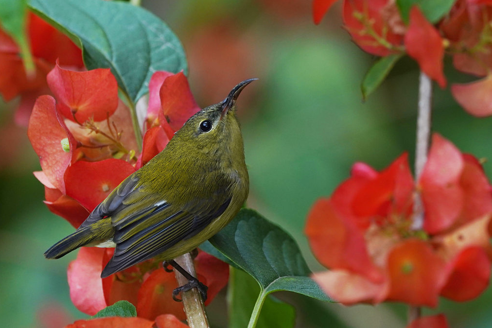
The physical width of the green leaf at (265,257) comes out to 3.9 centimetres.
